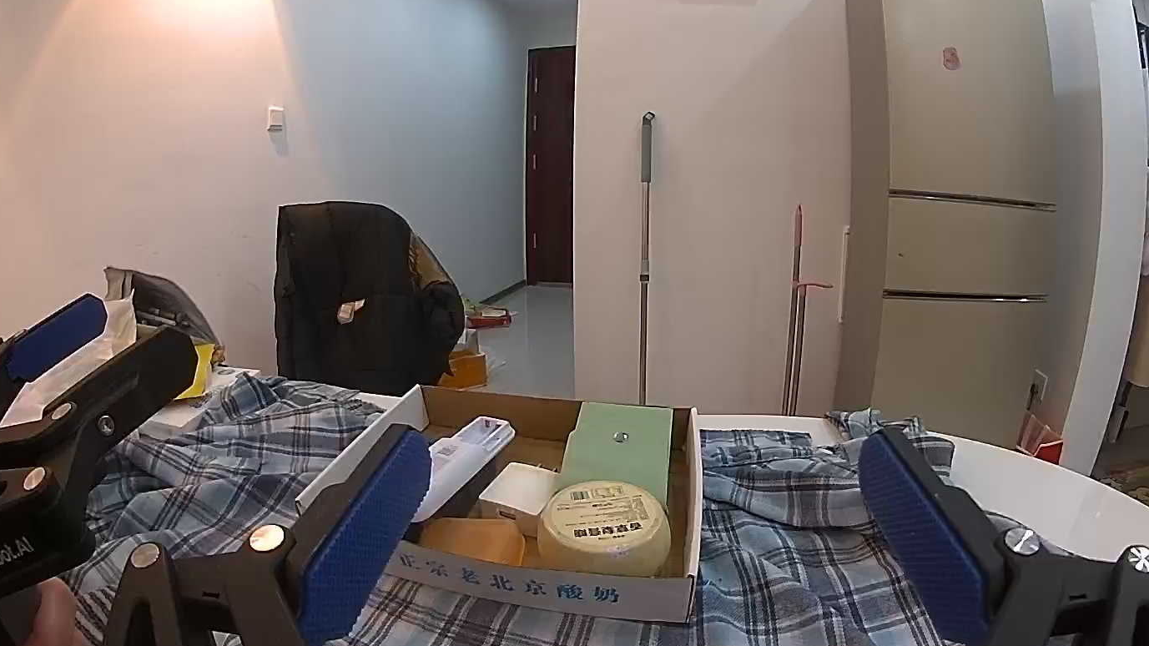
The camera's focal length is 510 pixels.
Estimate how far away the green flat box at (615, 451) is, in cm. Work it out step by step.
Physical span ≈ 7.1 cm
Endpoints: (565, 447), (669, 457)
Span in the image = √((669 − 565)² + (457 − 447)²) = 104 px
Distance from the camera = focal length × physical span ÷ span in the image = 510 × 7.1 ÷ 104 = 34.8 cm
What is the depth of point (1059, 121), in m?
1.21
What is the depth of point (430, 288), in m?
1.46
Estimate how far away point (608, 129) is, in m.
1.69
